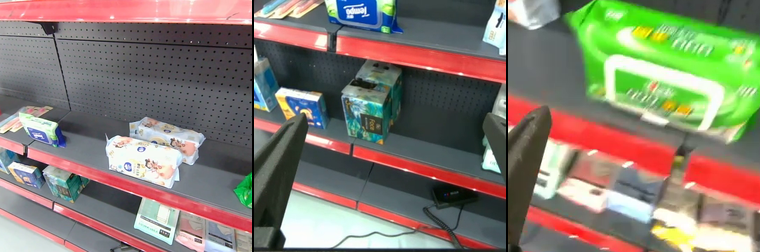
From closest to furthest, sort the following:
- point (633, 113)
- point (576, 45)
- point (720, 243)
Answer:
1. point (633, 113)
2. point (576, 45)
3. point (720, 243)

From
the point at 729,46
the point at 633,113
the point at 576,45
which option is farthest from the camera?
the point at 576,45

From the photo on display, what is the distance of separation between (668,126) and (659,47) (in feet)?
0.34

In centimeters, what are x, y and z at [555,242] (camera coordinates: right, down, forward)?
(-27.2, 40.2, 96.4)

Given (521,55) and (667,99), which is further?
(521,55)

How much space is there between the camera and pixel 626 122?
328 mm

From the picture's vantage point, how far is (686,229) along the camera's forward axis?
64.1cm

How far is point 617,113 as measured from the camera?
1.101 ft

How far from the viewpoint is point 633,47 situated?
0.26 meters

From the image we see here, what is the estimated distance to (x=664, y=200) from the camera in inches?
26.31

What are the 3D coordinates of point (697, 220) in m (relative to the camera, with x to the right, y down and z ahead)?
(0.145, 0.222, 0.652)

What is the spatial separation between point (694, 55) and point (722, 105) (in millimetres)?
57

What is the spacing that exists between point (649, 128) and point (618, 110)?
0.145ft

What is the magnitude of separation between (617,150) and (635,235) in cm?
39.0

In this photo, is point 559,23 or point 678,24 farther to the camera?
point 559,23

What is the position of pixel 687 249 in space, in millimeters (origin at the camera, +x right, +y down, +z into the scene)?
(118, 280, 635)

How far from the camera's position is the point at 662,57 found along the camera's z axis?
0.836 ft

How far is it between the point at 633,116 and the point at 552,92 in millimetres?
111

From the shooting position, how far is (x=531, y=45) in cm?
40.7

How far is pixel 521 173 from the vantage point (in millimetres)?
93

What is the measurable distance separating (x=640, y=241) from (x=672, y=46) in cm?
51.8

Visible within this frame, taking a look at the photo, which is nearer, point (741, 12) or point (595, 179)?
point (741, 12)

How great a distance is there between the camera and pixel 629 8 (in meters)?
0.29
